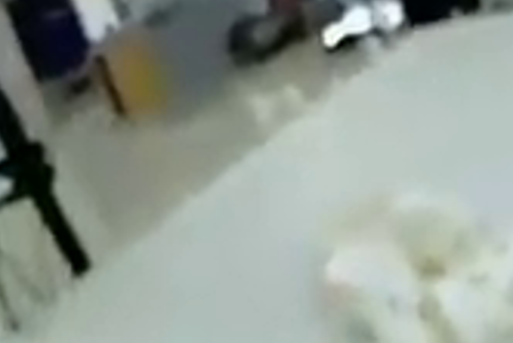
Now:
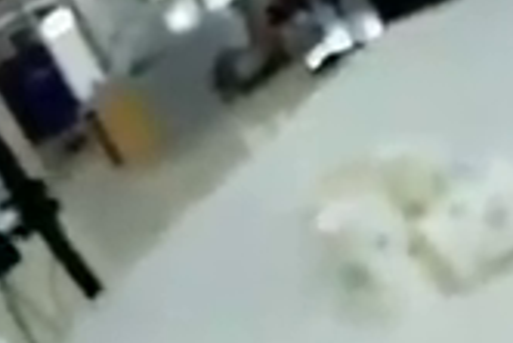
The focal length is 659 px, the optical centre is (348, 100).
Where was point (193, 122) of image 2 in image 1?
[203, 83]
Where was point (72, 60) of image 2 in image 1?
[89, 1]
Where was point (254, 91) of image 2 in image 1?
[268, 60]
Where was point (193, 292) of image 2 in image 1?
[184, 294]
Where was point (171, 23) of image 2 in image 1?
out of view
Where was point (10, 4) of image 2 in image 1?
out of view
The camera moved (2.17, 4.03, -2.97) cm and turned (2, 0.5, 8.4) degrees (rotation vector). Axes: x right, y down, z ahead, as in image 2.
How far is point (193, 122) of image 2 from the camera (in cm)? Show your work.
In image 1: (203, 83)
Lens distortion: small
Without the rotation = (203, 83) rotated by (-2, -0.5, -8.4) degrees = (198, 128)
Parallax in y = 128 − 122 = 6 px, too small to triangulate
Depth ≈ 521.2 cm
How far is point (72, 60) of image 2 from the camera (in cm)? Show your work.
In image 1: (89, 1)
Lens distortion: too large to triangulate
Depth ≈ 514.1 cm
